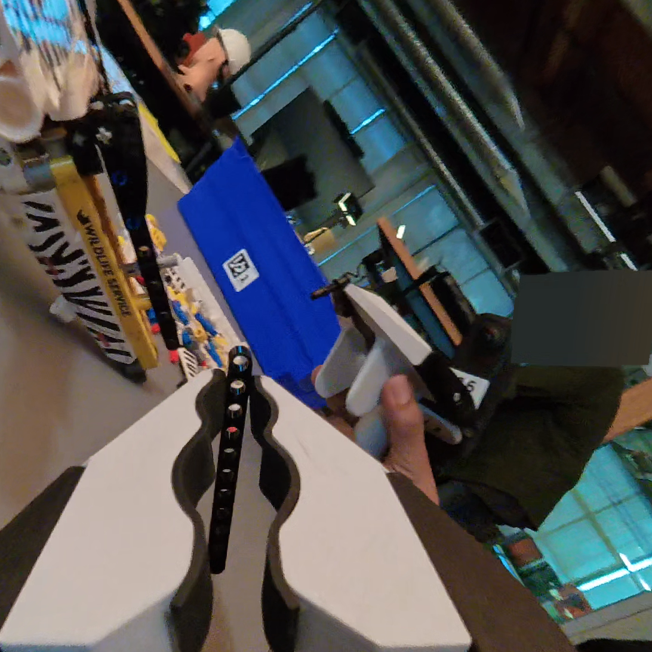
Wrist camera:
Could you check which is nearer to the camera, the surface at <253, 259> or the surface at <67, 553>?
the surface at <67, 553>
Of the two, the surface at <578, 425> and the surface at <280, 292>, which is closest to the camera?
the surface at <280, 292>
Hey, which is nearer the camera, the surface at <291, 528> or the surface at <197, 139>?
the surface at <291, 528>
Depth estimate for the surface at <362, 517>, please. Answer in millimetres.
81 mm
